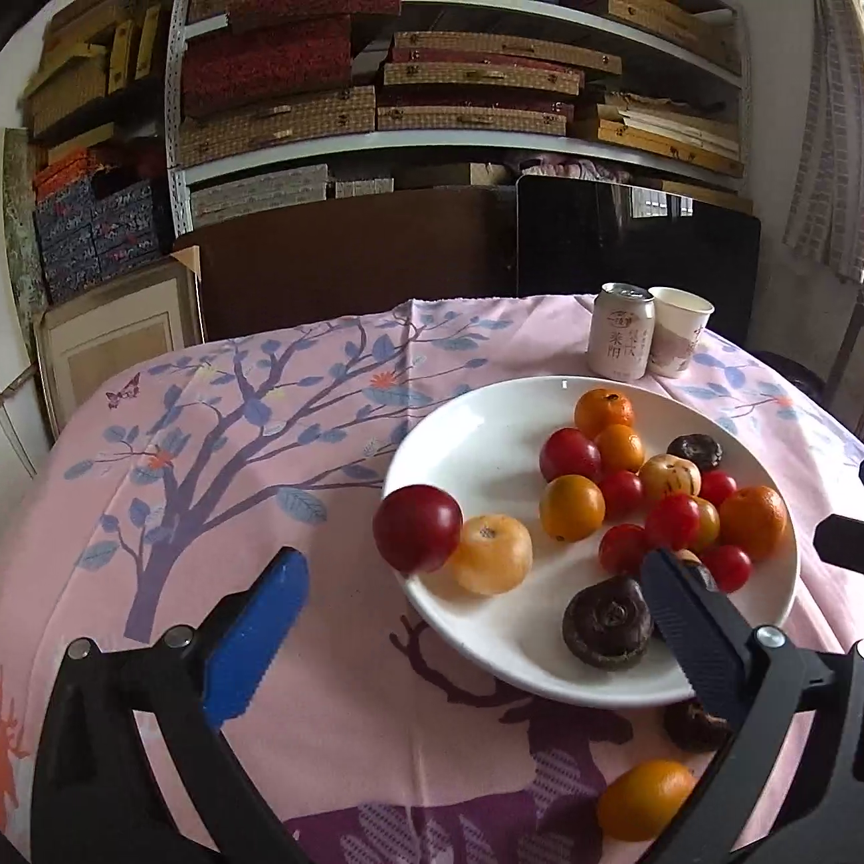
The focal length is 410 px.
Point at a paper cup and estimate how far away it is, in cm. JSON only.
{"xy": [679, 329], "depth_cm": 36.7}
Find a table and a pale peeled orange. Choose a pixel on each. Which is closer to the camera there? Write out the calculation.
Table: pixel (213, 465), depth ~ 27.8 cm
Pale peeled orange: pixel (490, 555), depth ~ 18.3 cm
Depths: 18.3 < 27.8
Closer: pale peeled orange
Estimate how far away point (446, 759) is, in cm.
13.6
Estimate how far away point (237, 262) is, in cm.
87.4
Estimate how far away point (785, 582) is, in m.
0.17
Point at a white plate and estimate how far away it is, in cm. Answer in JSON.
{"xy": [480, 438], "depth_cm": 29.0}
